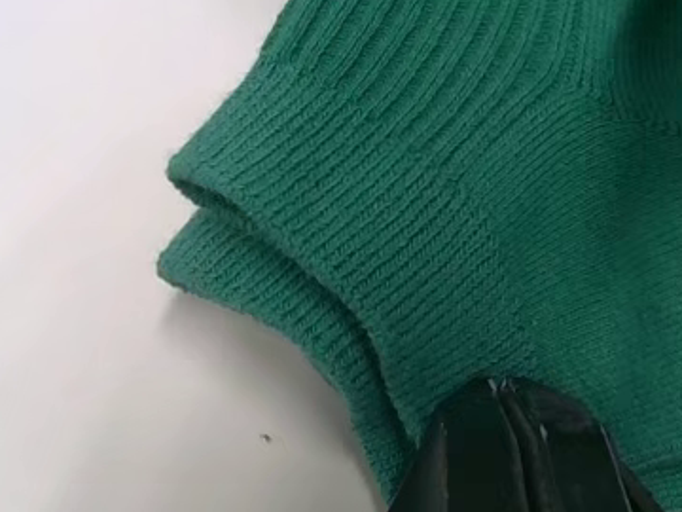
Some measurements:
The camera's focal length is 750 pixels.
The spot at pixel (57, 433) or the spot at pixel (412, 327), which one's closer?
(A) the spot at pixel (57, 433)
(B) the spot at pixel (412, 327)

(B)

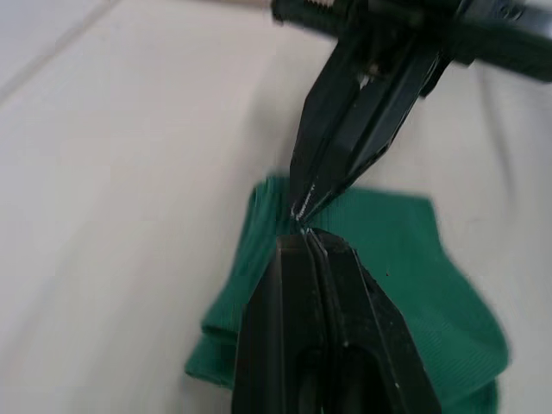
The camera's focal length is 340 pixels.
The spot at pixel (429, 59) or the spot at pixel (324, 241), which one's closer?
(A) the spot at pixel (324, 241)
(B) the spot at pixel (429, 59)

(A)

